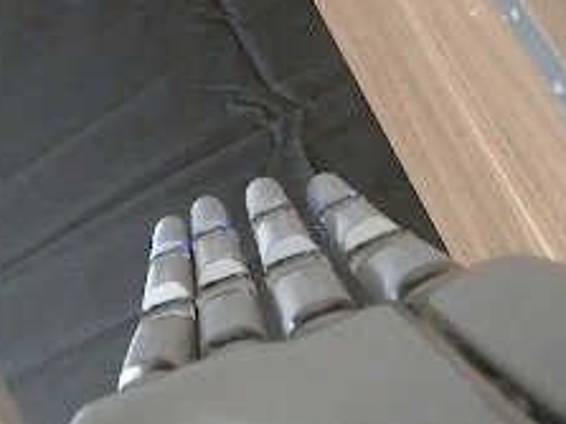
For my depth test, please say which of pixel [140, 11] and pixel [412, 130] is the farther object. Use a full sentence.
For pixel [140, 11] versus pixel [412, 130], the deeper object is pixel [140, 11].
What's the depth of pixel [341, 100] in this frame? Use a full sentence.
The z-distance from the camera to pixel [341, 100] is 22.3 in.
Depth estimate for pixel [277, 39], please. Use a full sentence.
In camera coordinates, pixel [277, 39] has a depth of 22.9 in.
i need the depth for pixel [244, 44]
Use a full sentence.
Along the camera's viewing axis, pixel [244, 44] is 22.9 in out.
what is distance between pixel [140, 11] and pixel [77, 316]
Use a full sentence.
As the crow flies, pixel [140, 11] to pixel [77, 316] is 12.2 in.
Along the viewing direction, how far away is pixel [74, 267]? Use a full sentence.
Pixel [74, 267] lies at roughly 21.4 in from the camera.
